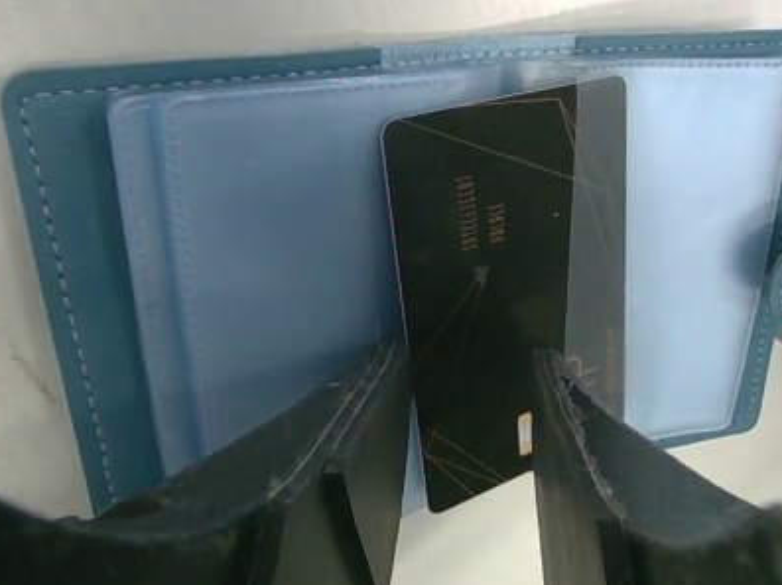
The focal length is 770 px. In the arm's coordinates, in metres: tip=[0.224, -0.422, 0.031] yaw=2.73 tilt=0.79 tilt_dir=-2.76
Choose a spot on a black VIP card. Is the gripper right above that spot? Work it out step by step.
Black VIP card: at (491, 178)
Where the gripper would land: (454, 349)
Error right in the picture ~ 0.008 m
Error up in the picture ~ 0.033 m
Picture right, in the arm's axes = (cos(yaw), sin(yaw)) = (cos(2.73), sin(2.73)) = (-0.916, 0.400)
Picture up, in the arm's axes = (-sin(yaw), cos(yaw)) = (-0.400, -0.916)
Move = error right * picture right + error up * picture up = 0.008 * (-0.916, 0.400) + 0.033 * (-0.400, -0.916) = (-0.021, -0.027) m
Goal = tip + move = (0.224, -0.422) + (-0.021, -0.027) = (0.203, -0.449) m
Distance to move = sqrt((-0.021)**2 + (-0.027)**2) = 0.034 m
Lined up (within 0.02 m)? 0.034 >= 0.02, so no
